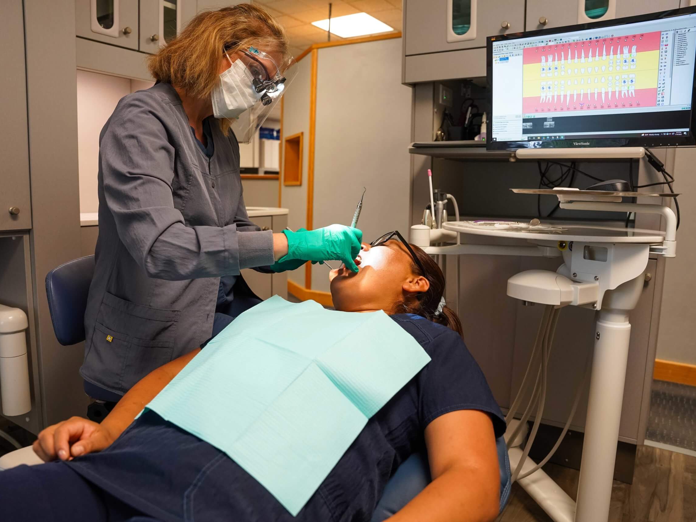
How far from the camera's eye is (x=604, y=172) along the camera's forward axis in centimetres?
229

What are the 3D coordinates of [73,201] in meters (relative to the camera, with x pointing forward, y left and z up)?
(1.87, 0.97, 0.21)

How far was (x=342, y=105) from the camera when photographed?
4302mm

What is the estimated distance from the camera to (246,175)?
5.58 metres

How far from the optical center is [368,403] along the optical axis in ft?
2.95

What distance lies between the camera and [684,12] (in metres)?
1.40

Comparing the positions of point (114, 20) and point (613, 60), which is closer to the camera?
point (613, 60)

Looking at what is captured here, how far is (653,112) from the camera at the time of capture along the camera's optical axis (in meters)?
1.48

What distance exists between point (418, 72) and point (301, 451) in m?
1.77

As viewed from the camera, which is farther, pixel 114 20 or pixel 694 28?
pixel 114 20

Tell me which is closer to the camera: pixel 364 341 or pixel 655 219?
pixel 364 341

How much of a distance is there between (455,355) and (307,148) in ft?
12.5

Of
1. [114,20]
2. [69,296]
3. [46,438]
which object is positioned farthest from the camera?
[114,20]

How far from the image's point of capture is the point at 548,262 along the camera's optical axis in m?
2.05

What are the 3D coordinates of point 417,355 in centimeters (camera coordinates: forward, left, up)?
(98, -13, -17)

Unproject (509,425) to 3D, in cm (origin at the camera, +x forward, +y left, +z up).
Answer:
(211, -63, -64)

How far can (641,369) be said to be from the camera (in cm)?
192

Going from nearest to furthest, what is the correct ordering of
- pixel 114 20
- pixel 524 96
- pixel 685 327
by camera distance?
pixel 524 96
pixel 114 20
pixel 685 327

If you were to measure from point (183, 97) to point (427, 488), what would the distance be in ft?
3.56

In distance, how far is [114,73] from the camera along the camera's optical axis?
2.17 metres

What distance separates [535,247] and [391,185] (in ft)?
7.96

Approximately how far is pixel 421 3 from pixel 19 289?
185 centimetres

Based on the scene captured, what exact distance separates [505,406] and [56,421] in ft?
5.61
